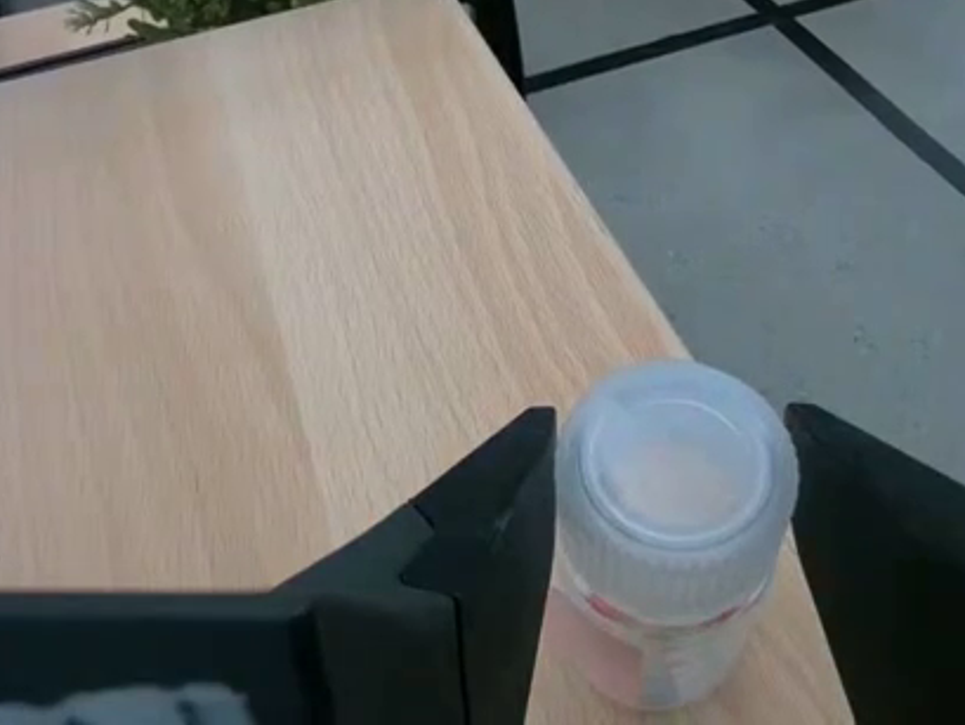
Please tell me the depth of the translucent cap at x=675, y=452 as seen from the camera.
~10.2 centimeters.
